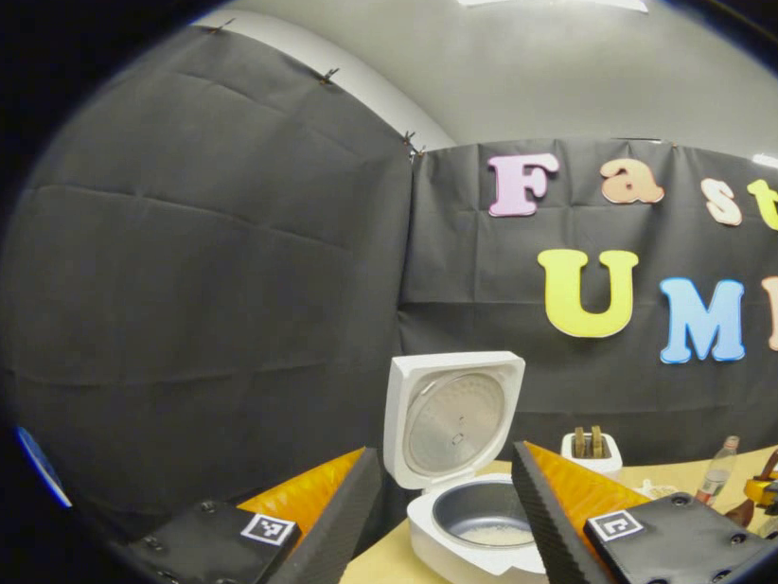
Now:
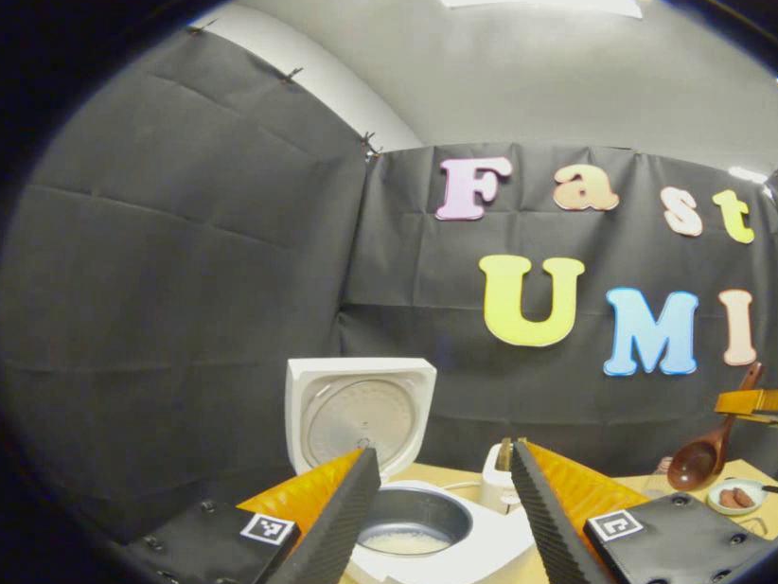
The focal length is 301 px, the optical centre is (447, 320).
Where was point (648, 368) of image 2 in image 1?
[702, 355]
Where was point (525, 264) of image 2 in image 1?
[582, 257]
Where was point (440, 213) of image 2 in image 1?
[493, 210]
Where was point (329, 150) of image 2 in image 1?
[375, 149]
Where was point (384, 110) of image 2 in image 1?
[416, 110]
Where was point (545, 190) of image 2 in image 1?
[593, 185]
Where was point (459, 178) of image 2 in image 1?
[508, 175]
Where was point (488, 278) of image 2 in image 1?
[547, 272]
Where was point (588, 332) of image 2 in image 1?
[645, 322]
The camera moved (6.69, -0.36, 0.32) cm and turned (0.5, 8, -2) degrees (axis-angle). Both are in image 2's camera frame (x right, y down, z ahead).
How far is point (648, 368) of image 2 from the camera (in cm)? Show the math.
Same point in image 1: (702, 355)
Lens distortion: too large to triangulate
Depth ~ 83.3 cm
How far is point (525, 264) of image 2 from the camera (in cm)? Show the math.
Same point in image 1: (582, 257)
Lens distortion: too large to triangulate
Depth ~ 101.6 cm
